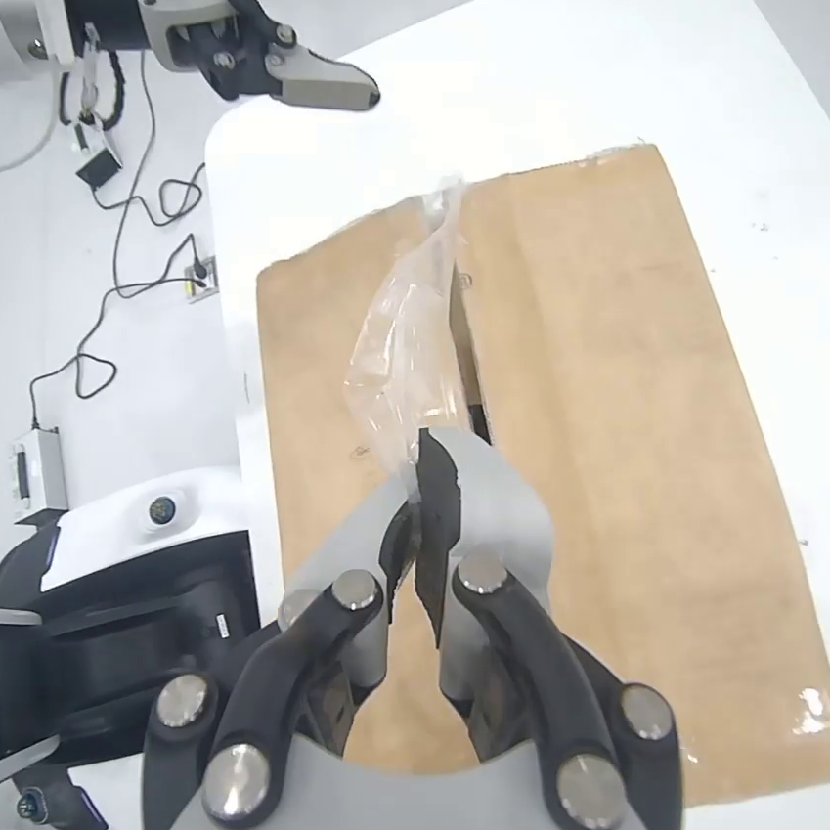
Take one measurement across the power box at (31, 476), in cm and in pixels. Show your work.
Real size: about 13.7 cm
Edges: (12, 478), (62, 475)
Size in pixels = sqrt((62 - 12)^2 + (478 - 475)^2) = 50 px
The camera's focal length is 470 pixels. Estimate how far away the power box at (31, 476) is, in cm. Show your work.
Depth = focal length * real size / size in pixels = 470 * 13.7 / 50 = 128.8 cm
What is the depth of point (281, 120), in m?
0.521
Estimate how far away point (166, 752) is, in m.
0.063
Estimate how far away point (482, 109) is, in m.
0.459
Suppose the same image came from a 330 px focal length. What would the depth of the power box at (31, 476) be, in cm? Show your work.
Depth = focal length * real size / size in pixels = 330 * 13.7 / 50 = 90.4 cm
